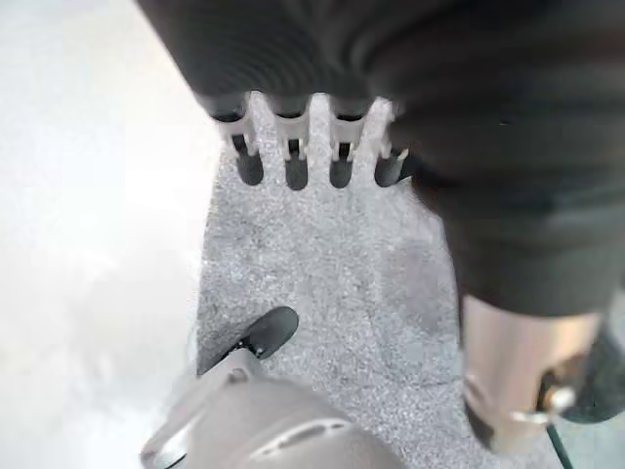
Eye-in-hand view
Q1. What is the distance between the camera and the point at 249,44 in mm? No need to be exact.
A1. 75 millimeters.

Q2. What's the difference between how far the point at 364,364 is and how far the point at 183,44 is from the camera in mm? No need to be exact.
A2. 547 millimeters.

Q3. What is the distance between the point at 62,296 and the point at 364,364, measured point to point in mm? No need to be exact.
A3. 606 millimeters.

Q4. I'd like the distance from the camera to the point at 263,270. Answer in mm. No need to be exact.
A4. 643 millimeters.

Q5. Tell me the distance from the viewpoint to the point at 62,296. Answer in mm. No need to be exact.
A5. 593 millimeters.

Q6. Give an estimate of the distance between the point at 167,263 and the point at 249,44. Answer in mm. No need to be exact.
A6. 636 millimeters.

